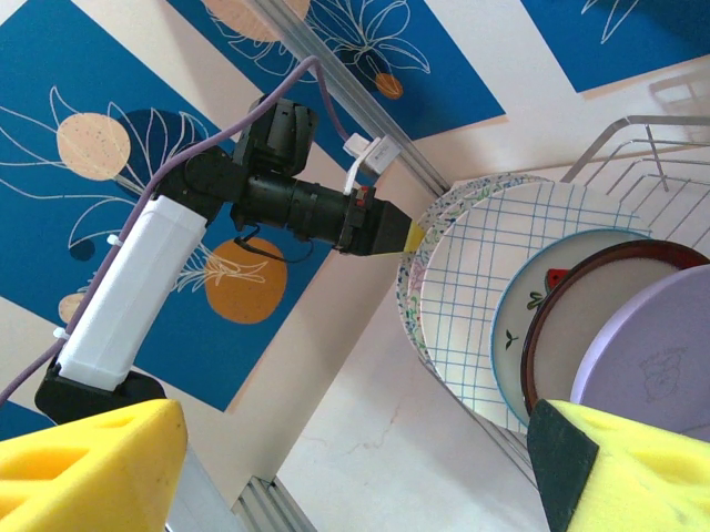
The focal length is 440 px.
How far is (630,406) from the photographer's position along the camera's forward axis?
11.61 inches

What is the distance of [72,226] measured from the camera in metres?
0.67

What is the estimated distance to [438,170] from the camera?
38.41 inches

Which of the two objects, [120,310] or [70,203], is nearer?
[120,310]

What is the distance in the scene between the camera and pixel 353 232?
44.0cm

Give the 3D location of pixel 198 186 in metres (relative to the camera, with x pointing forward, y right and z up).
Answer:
(0.398, -0.142, 0.073)

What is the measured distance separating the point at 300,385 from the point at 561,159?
2.107 feet

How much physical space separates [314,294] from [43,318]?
0.45 meters

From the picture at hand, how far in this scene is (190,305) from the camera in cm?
76.1

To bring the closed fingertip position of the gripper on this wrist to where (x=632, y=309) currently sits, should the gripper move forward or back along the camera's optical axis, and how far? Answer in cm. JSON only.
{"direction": "forward", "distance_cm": 18.7}

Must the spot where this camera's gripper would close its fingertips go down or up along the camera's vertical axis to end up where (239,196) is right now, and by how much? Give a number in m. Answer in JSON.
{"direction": "up", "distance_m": 0.100}

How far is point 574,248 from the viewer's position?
38.1 centimetres

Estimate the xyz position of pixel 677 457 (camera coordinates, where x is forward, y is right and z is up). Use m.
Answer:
(0.070, 0.053, -0.031)

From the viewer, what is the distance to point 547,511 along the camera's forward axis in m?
0.09

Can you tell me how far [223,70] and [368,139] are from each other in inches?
12.26

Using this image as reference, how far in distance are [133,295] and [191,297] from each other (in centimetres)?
38.1

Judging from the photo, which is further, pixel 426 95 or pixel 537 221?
pixel 426 95

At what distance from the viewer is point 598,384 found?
28.8 cm

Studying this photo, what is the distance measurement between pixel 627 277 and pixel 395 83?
1.945 ft

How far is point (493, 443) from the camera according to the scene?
527 millimetres

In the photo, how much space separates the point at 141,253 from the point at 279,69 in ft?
1.82

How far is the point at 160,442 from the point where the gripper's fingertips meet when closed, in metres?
0.04

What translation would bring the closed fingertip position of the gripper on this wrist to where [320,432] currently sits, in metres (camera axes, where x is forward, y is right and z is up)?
(0.682, -0.060, -0.264)

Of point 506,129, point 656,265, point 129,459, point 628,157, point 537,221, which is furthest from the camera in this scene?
point 506,129

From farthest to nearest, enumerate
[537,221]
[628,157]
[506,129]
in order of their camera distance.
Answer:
1. [506,129]
2. [628,157]
3. [537,221]

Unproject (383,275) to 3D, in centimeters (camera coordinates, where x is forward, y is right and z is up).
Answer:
(96.2, 6.7, -2.1)

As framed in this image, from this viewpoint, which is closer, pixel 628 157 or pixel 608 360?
pixel 608 360
